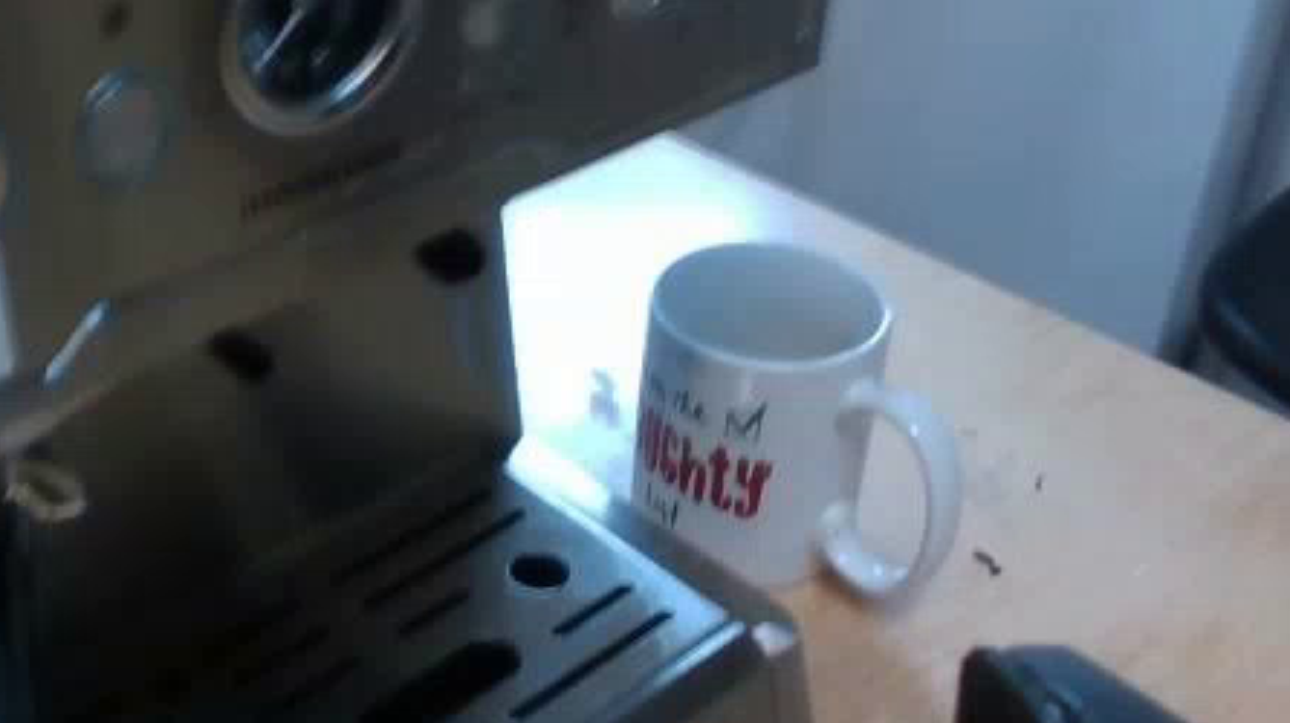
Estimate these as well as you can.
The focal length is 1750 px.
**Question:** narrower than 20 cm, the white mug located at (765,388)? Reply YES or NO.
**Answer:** YES

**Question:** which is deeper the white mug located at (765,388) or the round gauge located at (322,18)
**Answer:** That would be the white mug.

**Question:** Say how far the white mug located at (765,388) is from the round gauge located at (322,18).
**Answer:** I get 28.3 cm.

